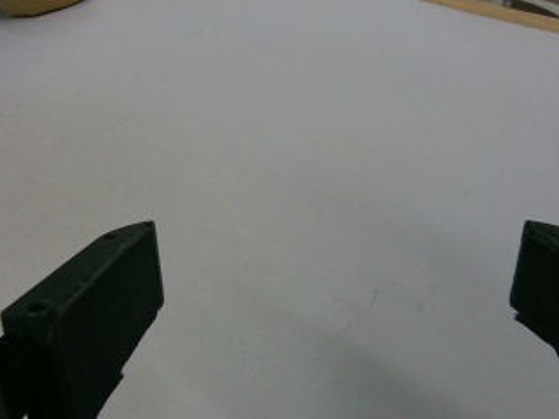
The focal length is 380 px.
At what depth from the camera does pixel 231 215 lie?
0.613ft

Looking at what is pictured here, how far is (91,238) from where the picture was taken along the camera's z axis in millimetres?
179

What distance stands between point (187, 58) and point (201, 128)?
9.1 centimetres

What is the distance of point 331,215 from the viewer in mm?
185

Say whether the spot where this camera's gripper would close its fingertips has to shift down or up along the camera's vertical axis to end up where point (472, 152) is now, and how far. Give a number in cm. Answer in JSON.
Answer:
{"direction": "up", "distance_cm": 3.9}

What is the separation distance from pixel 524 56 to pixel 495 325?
24.4 centimetres

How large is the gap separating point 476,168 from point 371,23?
19.2 centimetres

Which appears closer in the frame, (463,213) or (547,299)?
(547,299)

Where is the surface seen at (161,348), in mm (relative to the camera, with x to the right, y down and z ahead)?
(-44, 52, 144)

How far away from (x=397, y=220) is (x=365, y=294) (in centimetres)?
4.4

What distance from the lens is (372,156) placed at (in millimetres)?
213

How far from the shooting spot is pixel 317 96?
0.254 m

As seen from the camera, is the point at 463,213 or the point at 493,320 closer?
the point at 493,320

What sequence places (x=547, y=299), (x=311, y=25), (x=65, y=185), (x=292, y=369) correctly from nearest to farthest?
(x=547, y=299), (x=292, y=369), (x=65, y=185), (x=311, y=25)

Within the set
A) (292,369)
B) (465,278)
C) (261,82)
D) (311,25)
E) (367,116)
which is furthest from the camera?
(311,25)

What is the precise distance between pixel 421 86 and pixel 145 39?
222 millimetres

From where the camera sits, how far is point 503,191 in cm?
19.2

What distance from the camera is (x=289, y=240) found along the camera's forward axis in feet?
0.576

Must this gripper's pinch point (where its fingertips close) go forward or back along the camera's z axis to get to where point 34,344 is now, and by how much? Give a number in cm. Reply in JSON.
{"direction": "back", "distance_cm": 5.1}

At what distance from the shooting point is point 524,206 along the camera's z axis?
18.4 cm

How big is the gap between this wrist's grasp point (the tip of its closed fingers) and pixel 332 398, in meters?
0.062

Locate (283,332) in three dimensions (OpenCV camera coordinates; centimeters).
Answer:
(0.2, 4.7, 14.6)

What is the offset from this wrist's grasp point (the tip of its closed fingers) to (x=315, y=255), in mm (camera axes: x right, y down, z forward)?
(1, 14, 58)

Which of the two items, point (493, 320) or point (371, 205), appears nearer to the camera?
point (493, 320)

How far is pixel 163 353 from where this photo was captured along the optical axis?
0.142 metres

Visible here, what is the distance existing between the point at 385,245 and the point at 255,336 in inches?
2.78

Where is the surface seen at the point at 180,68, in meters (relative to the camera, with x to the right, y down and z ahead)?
(-0.072, -0.103, 0.282)
